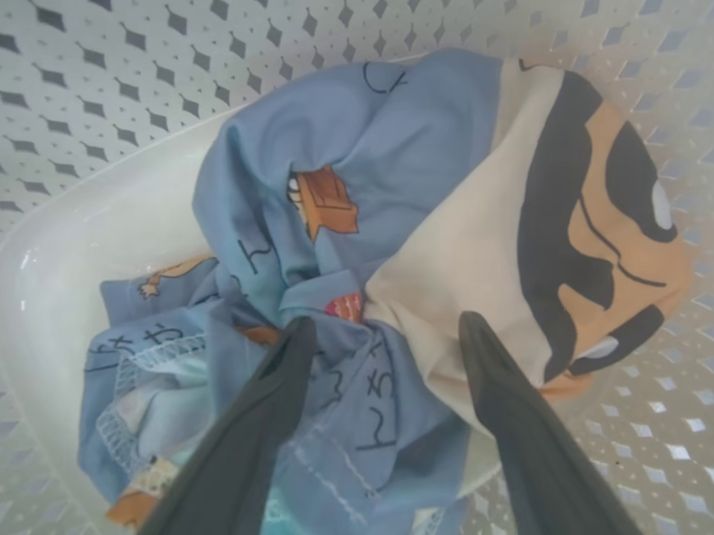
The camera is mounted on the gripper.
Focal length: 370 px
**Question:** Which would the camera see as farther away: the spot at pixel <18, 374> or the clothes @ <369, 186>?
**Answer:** the spot at pixel <18, 374>

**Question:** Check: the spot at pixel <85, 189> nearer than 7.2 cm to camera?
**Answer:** nope

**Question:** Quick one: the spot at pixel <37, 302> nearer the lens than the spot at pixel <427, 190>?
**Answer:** nope

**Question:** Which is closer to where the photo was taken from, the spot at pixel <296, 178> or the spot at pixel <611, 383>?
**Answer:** the spot at pixel <296, 178>

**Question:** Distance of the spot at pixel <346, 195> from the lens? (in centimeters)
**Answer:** about 9.7 cm

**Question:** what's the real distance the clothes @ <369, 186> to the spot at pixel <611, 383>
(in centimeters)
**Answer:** about 13.5 cm

